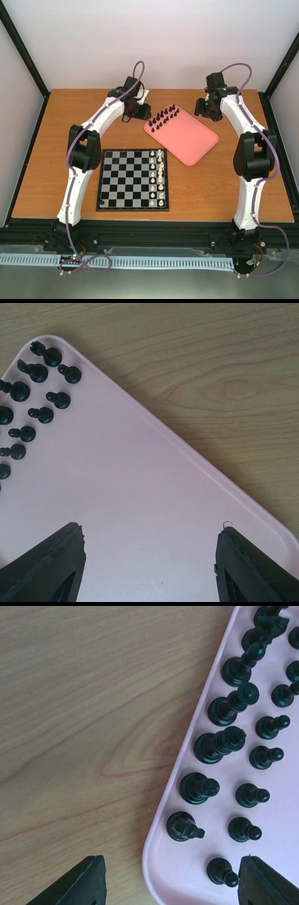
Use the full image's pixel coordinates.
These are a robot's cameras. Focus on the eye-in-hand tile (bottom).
The end pawn at (221, 871) sits on which side of the fingers, left or right?
=> right
Looking down the gripper's axis, how far ahead of the tips is the end pawn at (221, 871)?
=> 1.9 inches
